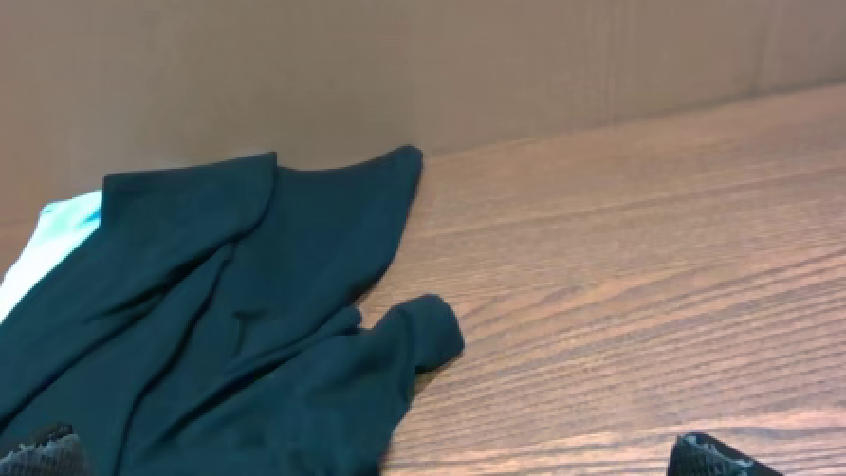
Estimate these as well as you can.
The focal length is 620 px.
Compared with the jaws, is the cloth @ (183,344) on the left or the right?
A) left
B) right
A
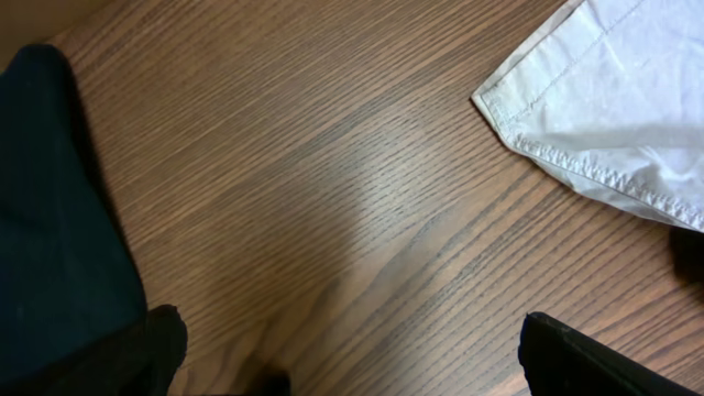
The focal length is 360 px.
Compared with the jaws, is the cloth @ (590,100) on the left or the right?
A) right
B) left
A
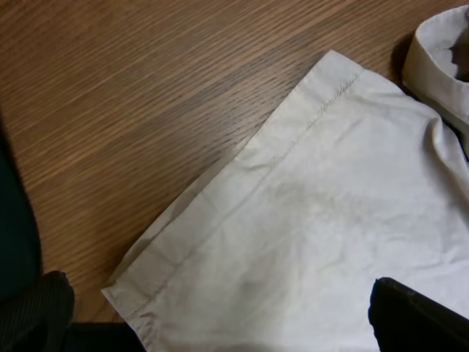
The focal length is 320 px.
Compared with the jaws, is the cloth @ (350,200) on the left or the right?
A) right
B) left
A
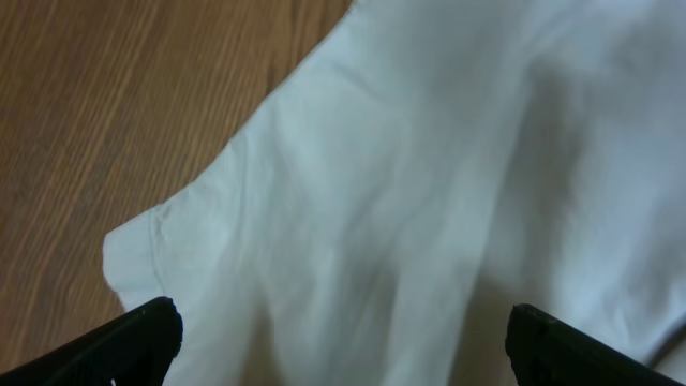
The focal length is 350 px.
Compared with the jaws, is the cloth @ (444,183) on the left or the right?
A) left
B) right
B
